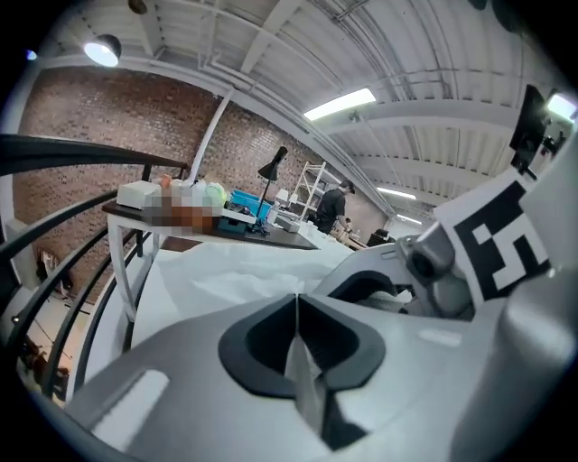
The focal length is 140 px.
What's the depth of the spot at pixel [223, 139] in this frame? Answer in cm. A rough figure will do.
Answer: 209 centimeters
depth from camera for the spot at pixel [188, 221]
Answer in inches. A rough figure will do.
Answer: 21 inches
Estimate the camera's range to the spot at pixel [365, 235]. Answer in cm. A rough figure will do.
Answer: 578 centimeters
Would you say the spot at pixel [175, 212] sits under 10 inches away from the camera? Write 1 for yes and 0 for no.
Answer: 0
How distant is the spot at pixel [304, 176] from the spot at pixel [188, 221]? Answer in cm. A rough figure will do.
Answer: 305 centimeters
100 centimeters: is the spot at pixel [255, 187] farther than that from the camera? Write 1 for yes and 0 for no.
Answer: 1
